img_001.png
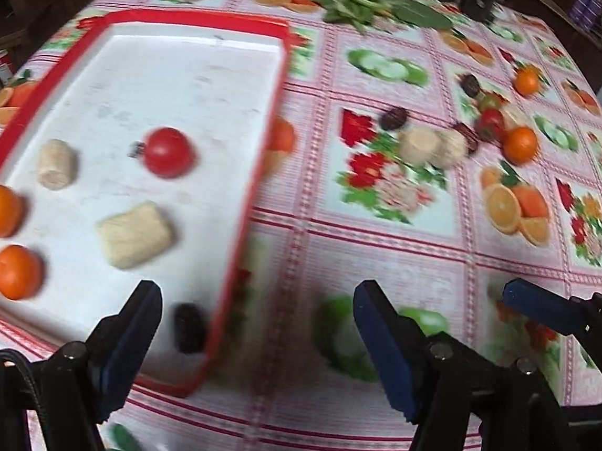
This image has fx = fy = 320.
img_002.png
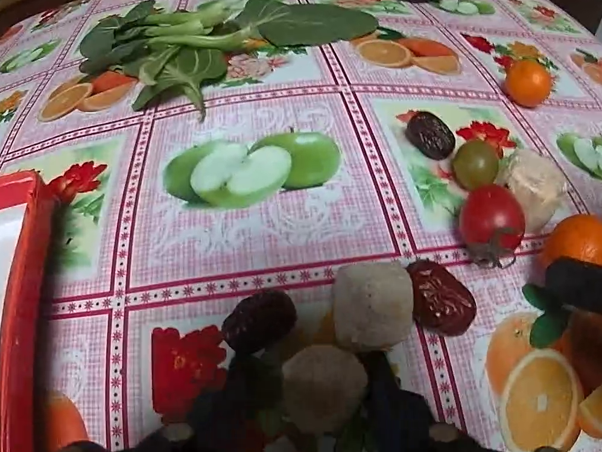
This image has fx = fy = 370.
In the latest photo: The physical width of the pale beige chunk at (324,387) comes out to 2.4 cm.
